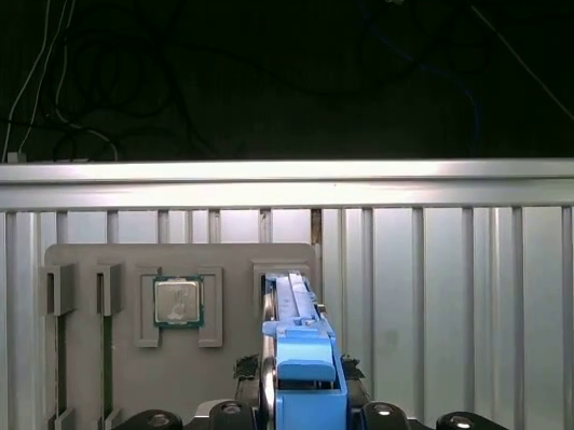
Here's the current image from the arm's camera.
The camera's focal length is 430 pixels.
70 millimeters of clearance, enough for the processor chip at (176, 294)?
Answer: yes
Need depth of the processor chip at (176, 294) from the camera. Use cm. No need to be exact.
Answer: 31 centimeters
